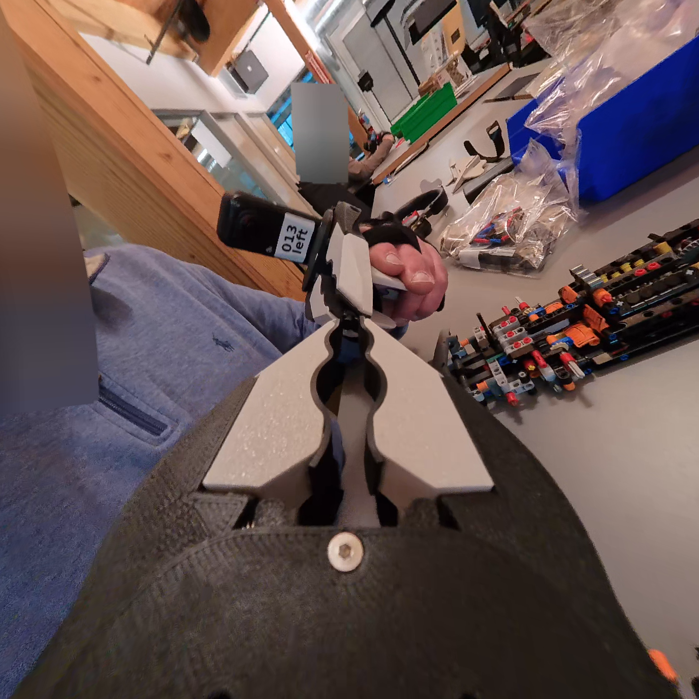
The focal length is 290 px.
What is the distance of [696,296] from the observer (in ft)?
0.63

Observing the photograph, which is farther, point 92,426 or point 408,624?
point 92,426

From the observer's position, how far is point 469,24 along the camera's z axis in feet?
14.04

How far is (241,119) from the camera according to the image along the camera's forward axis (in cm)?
441.8

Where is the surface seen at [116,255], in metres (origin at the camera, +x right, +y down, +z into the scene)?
(-0.266, -0.108, 0.335)

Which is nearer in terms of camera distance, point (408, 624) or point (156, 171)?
point (408, 624)

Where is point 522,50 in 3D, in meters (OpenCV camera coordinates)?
(1.941, -3.360, 3.295)

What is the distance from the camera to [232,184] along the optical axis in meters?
3.69

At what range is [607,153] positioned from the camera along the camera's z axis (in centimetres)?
31.3

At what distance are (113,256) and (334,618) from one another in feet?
1.37

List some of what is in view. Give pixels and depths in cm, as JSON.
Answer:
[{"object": "grey table", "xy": [567, 473], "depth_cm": 19.7}]

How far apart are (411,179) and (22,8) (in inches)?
42.07

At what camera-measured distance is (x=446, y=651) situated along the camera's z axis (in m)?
0.04

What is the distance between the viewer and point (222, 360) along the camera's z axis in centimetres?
33.0

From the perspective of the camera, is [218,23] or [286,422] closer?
[286,422]

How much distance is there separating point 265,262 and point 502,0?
24.877 ft

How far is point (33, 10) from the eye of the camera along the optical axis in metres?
0.48

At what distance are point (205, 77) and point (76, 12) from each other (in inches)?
74.74
